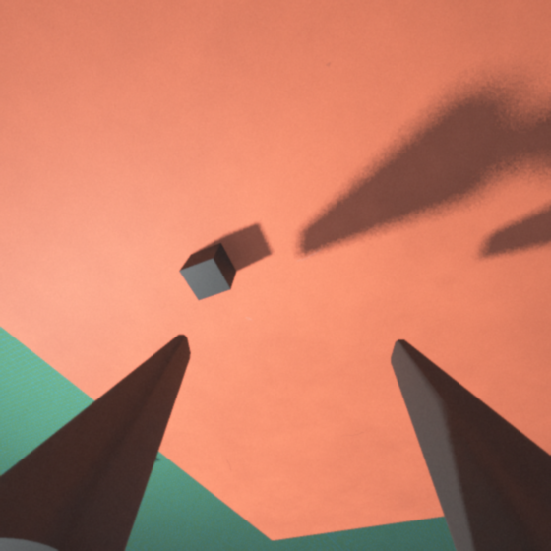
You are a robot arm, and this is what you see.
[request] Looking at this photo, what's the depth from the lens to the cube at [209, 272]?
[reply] 137 mm.
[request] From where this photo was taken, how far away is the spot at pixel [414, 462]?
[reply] Around 255 mm.
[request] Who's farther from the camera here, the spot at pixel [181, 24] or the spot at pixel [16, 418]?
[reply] The spot at pixel [16, 418] lies farther out.
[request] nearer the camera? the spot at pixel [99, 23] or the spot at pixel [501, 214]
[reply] Pretty sure it's the spot at pixel [99, 23].
